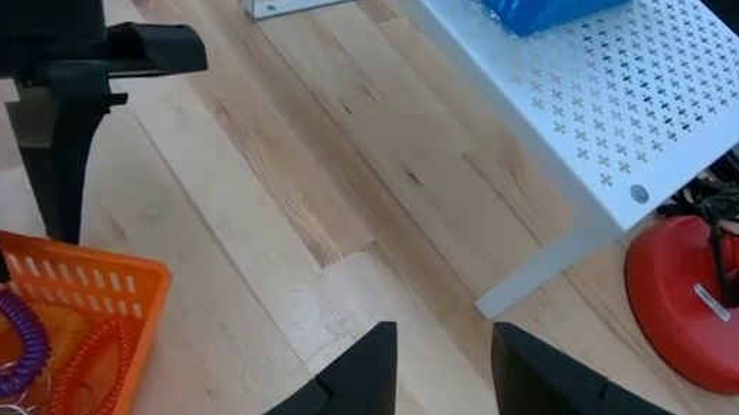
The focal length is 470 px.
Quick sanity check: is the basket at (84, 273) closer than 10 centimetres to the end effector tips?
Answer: no
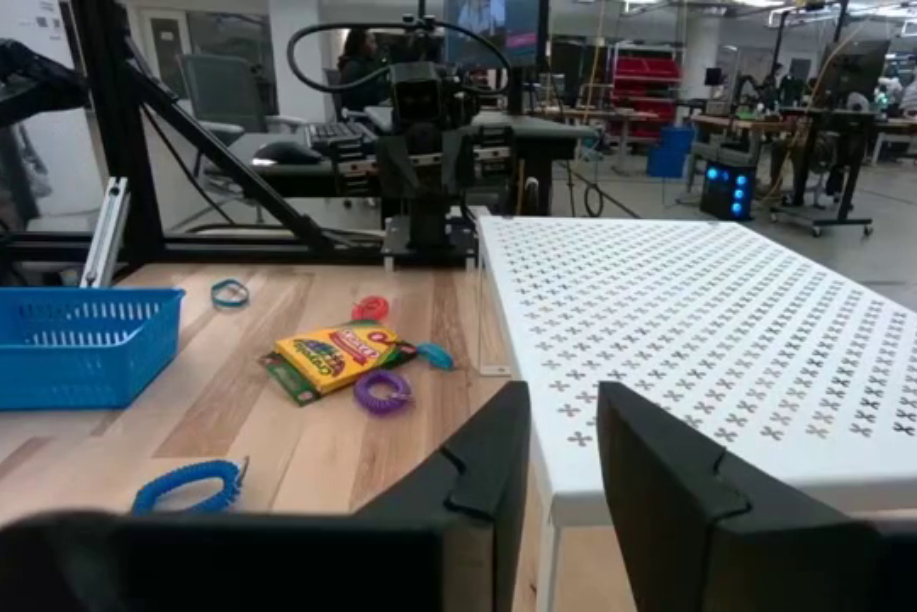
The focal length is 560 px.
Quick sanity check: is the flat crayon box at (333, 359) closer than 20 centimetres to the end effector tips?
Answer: no
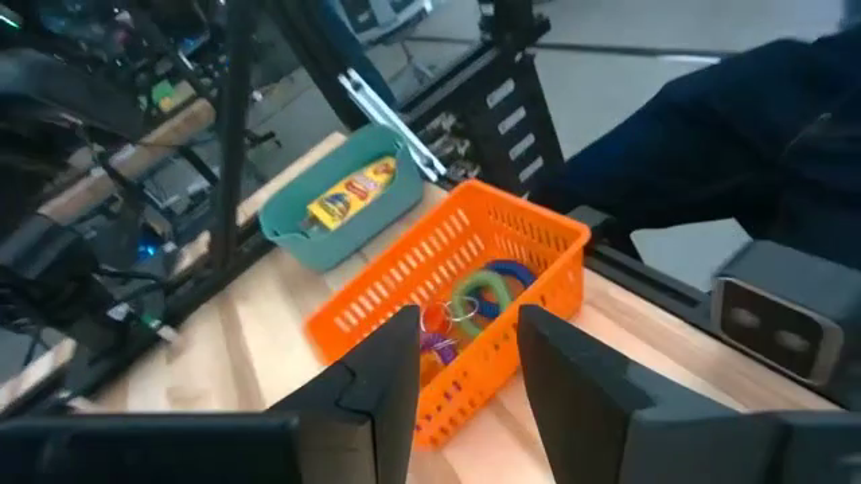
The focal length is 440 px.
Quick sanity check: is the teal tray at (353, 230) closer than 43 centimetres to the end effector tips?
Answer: yes
